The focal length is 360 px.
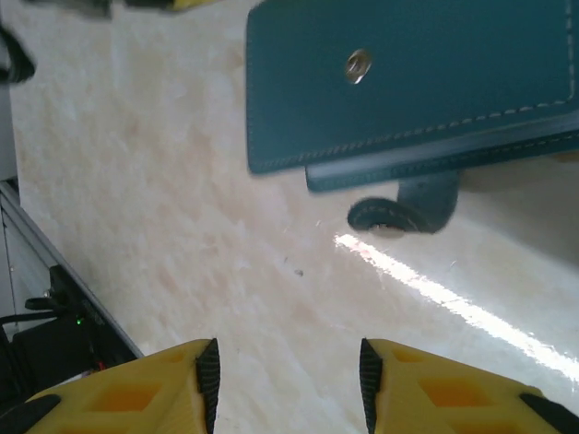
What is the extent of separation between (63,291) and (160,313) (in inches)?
7.74

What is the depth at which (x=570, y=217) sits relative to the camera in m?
0.107

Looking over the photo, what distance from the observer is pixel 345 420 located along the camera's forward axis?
0.182 metres

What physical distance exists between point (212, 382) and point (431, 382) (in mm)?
53

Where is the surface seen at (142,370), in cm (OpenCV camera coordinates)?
(-3.0, 3.1, 7.2)

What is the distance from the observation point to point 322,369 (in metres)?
0.185

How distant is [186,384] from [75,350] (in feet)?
1.167

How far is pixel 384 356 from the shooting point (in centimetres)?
7.8

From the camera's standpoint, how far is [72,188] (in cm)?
35.2

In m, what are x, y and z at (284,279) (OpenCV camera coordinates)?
(-0.003, 0.033, 0.190)

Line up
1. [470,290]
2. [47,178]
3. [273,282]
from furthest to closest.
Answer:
[47,178] → [273,282] → [470,290]

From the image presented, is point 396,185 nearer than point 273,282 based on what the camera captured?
Yes

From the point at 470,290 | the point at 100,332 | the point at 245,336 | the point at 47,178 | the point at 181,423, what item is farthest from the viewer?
the point at 47,178

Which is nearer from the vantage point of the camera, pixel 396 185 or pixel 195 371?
pixel 195 371

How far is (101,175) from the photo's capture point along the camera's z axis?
30.3cm

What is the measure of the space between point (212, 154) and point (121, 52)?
11.3 cm

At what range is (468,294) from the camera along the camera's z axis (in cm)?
13.1

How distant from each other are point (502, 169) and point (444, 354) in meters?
0.074

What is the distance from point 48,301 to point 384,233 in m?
0.417

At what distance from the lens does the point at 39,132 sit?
0.380 meters

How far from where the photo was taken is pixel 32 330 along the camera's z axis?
0.344 metres

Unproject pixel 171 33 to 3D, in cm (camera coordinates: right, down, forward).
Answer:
(-6.8, -10.6, 20.8)
